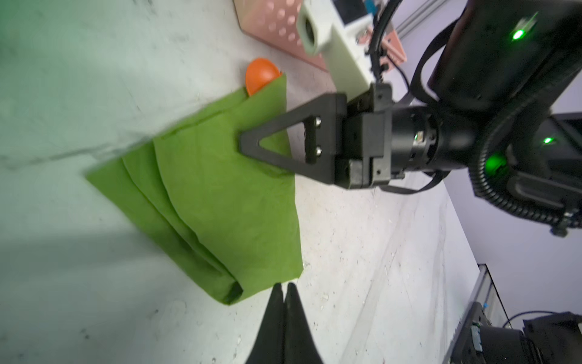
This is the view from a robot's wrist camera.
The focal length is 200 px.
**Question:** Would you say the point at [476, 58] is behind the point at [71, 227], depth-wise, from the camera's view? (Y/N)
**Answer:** Y.

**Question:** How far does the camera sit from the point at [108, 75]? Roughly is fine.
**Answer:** 5 in.

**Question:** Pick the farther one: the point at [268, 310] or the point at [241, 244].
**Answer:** The point at [241, 244].

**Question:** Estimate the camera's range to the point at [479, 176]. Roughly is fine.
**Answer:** 6 in.

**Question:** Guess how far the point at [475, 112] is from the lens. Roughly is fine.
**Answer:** 6 in.

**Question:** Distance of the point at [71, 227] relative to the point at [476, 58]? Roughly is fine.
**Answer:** 10 in.

